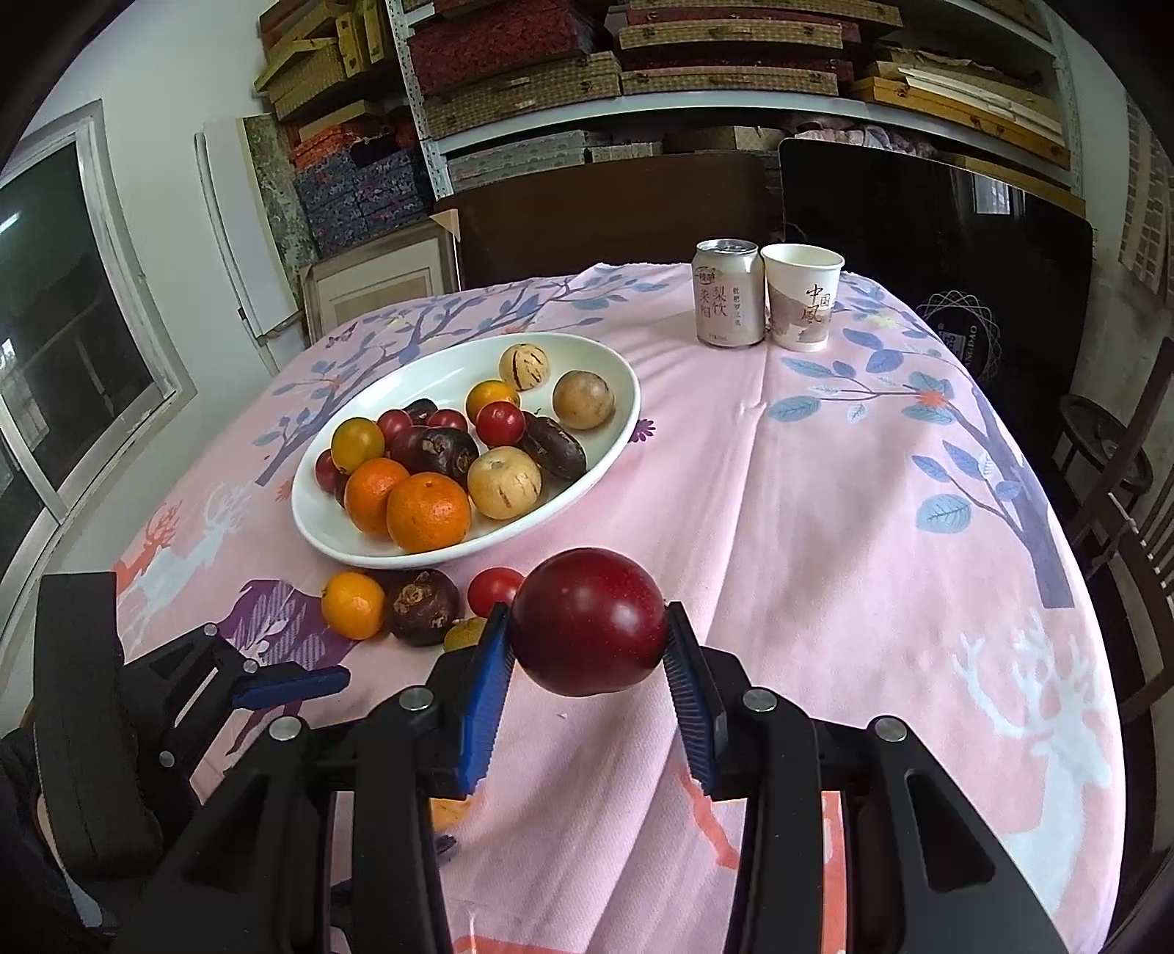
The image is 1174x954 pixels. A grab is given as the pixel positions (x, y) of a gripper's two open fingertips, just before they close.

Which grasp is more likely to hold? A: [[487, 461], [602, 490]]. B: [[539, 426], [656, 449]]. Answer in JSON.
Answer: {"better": "B", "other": "too_narrow"}

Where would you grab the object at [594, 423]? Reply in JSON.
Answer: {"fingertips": [[291, 548], [387, 484]]}

